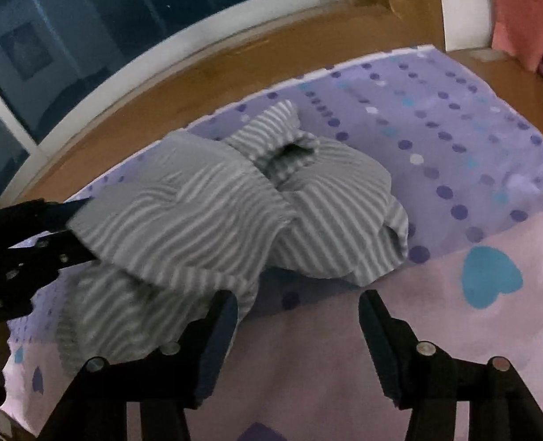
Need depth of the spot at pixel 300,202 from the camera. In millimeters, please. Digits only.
134
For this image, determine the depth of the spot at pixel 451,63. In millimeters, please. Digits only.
235
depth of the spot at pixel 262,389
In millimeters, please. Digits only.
123
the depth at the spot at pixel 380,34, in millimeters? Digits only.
281
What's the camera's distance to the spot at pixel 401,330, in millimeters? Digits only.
77
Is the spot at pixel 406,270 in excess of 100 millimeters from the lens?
yes
